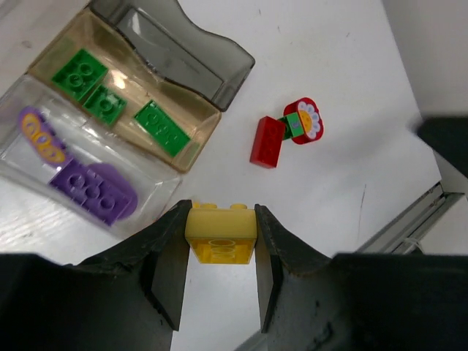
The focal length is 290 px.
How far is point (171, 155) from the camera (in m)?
0.33
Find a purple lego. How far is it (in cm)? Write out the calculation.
Position in the image: (82, 184)
Edges: (61, 170), (122, 213)
Size in the image = sqrt((122 - 61)^2 + (213 - 170)^2) = 75 px
True size: about 6.3 cm
Distance from the camera = focal length * true size / size in the image = 290 * 6.3 / 75 = 24.4 cm
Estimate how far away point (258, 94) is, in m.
0.41
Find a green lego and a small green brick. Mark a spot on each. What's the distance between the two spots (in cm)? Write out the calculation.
Green lego: pixel (83, 72), depth: about 29.2 cm
Small green brick: pixel (151, 117), depth: about 32.8 cm
Gap in the image plane: about 7.1 cm
Depth gap = 32.8 - 29.2 = 3.6 cm
Straight-line distance = sqrt(gap in the image plane^2 + depth gap^2) = sqrt(7.1^2 + 3.6^2) = 8.0 cm
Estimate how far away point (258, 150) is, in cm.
37.6
